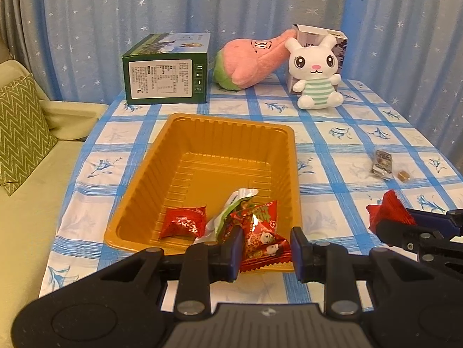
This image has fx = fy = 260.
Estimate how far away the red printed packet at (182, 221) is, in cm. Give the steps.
Real size: about 3.6 cm
Endpoints: (182, 207), (183, 235)
Size in the image = sqrt((183 - 182)^2 + (235 - 207)^2) = 28 px
Depth = focal length * real size / size in the image = 260 * 3.6 / 28 = 33.4 cm
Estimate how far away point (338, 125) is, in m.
0.601
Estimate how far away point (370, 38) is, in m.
0.815
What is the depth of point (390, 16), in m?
0.733
